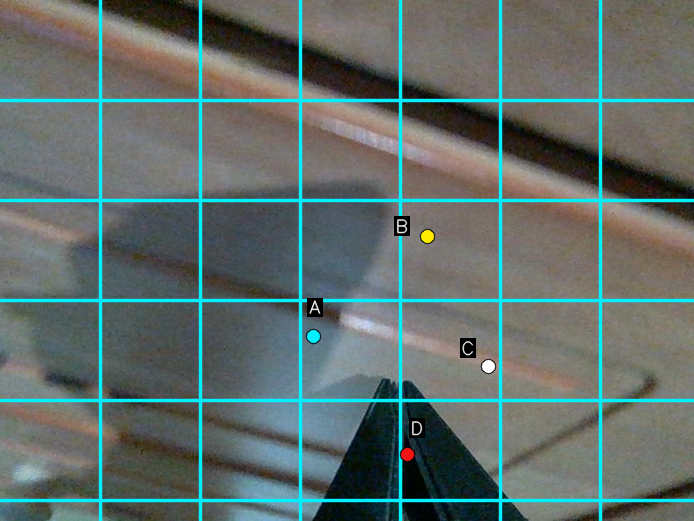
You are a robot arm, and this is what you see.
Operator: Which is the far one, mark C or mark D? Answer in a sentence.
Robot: Mark C is the more distant one.
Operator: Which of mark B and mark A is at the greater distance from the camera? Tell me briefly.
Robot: Mark A, I'd say.
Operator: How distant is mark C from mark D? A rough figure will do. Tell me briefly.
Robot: Estimated: 4 centimetres.
